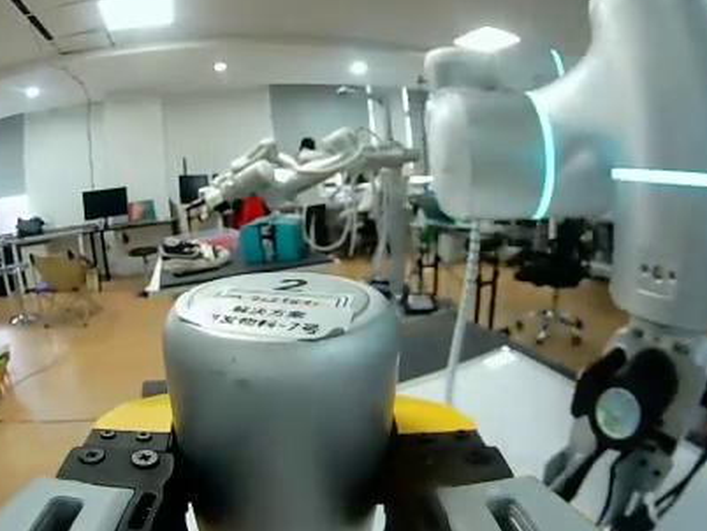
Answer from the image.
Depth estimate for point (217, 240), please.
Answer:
170.0 centimetres
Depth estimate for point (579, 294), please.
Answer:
293.6 centimetres
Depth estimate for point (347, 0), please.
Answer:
266.4 centimetres
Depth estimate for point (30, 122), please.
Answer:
324.8 centimetres
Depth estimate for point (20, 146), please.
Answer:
327.3 centimetres
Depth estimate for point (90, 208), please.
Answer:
354.8 centimetres
